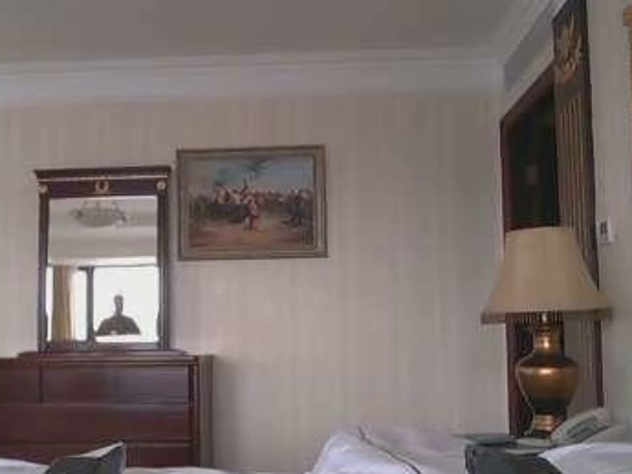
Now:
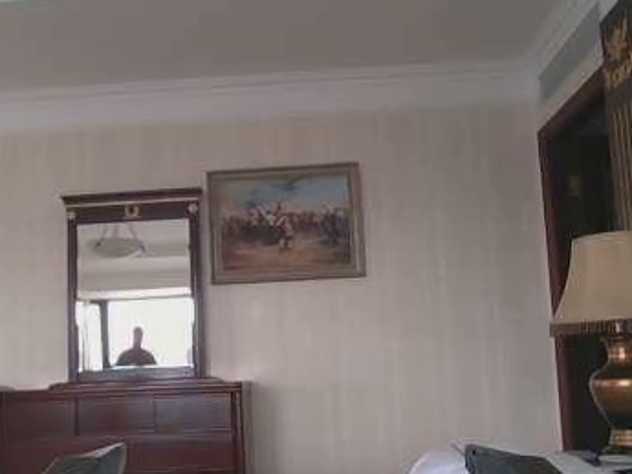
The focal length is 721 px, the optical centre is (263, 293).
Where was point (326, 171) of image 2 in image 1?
[293, 152]
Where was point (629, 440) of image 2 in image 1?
[548, 424]
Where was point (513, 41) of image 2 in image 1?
[478, 30]
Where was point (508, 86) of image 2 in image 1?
[473, 74]
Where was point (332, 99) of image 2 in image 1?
[301, 82]
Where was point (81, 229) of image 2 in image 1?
[53, 203]
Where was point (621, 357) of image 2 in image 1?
[546, 347]
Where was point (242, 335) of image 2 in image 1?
[206, 310]
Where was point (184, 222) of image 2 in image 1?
[152, 198]
